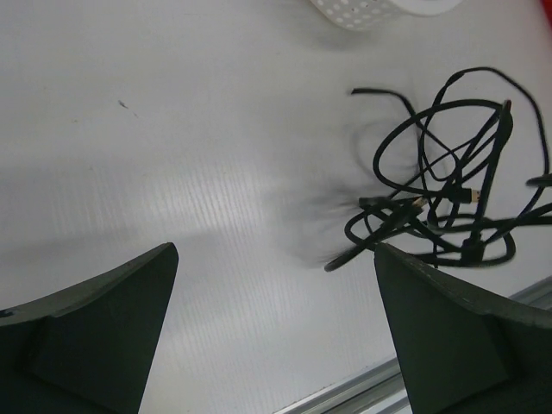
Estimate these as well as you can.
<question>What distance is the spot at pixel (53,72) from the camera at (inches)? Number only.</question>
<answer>8.7</answer>
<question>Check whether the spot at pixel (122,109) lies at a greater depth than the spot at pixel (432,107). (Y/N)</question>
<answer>N</answer>
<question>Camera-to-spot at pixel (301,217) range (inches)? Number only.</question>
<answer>11.7</answer>
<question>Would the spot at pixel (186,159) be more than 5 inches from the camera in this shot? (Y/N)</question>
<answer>Y</answer>
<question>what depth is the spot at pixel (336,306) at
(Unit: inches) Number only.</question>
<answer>12.4</answer>
